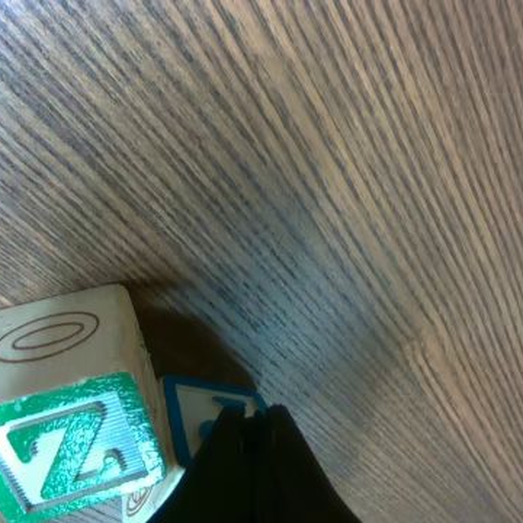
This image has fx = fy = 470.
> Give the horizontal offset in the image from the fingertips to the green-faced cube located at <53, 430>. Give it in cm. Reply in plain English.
Centering the tool tip on the green-faced cube located at <53, 430> calls for a sideways translation of 3.4 centimeters to the left.
